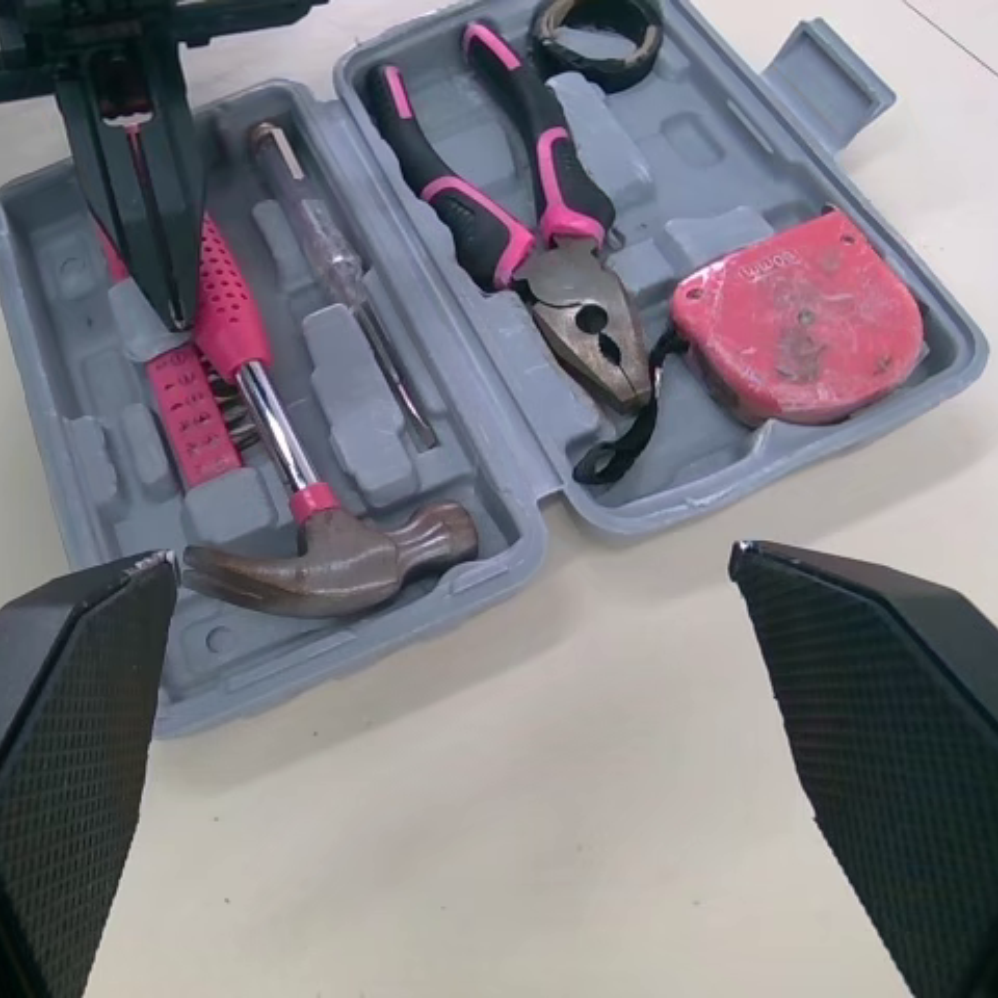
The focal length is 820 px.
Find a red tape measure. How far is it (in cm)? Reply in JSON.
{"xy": [782, 312], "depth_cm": 23.0}
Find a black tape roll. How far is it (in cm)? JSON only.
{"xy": [591, 32], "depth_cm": 29.1}
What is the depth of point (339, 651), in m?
0.206
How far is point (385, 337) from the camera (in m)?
0.246
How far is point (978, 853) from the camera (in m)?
0.062
